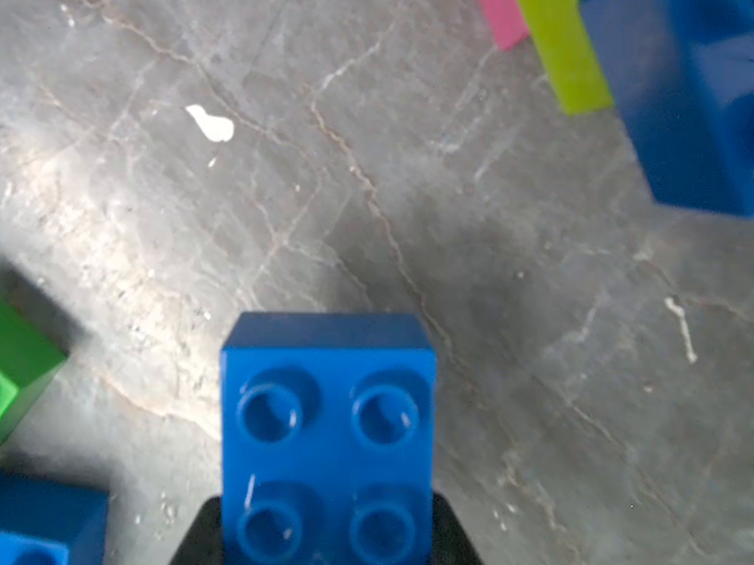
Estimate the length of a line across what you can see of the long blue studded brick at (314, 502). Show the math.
True size ≈ 3.1 cm
Edge pixels: (222, 502), (430, 503)
Size in pixels = √((430 − 222)² + (503 − 502)²) = 208 px
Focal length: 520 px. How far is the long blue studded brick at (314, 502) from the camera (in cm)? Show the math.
Depth = focal length × true size / size in pixels = 520 × 3.1 / 208 = 7.8 cm
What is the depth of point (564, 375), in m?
0.122
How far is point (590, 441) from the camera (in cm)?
12.3
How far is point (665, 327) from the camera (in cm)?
12.0
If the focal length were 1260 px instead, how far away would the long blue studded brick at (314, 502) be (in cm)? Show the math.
Depth = focal length × true size / size in pixels = 1260 × 3.1 / 208 = 18.8 cm
